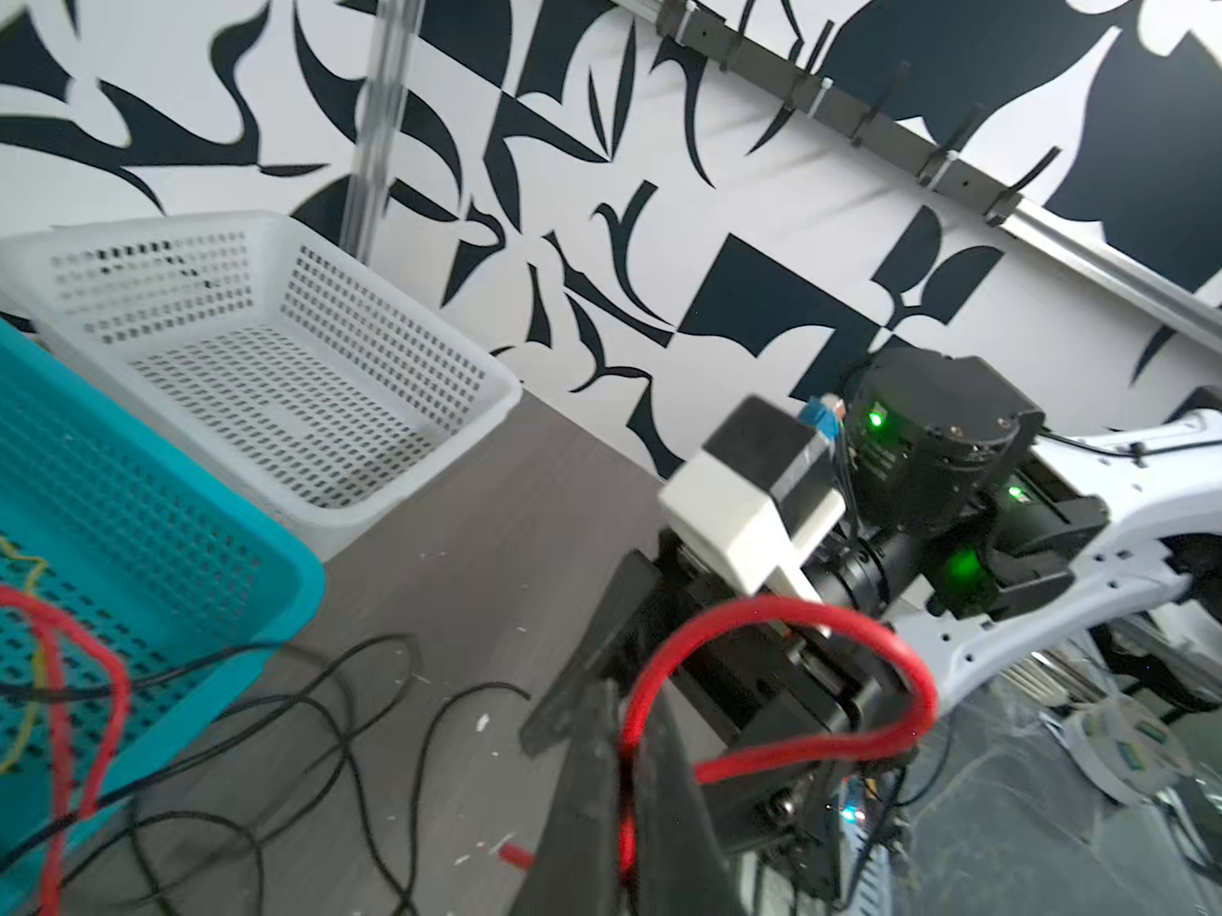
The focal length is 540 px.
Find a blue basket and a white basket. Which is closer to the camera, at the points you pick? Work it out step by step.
Blue basket: pixel (175, 570), depth ≈ 34.9 cm
White basket: pixel (246, 338), depth ≈ 58.1 cm
Compare the depths: 34.9 < 58.1
Answer: blue basket
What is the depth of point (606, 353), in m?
0.756
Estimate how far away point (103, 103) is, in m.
0.461
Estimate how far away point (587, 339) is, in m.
0.757
